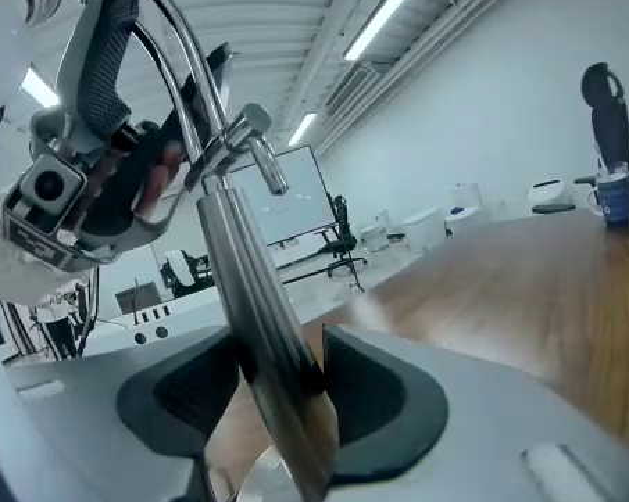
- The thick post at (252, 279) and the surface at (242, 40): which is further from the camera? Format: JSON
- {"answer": "surface at (242, 40)"}
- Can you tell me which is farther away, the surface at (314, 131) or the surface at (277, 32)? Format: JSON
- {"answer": "surface at (314, 131)"}
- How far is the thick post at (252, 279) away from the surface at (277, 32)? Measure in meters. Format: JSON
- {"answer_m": 2.55}
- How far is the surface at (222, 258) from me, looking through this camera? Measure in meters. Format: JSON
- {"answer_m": 0.08}
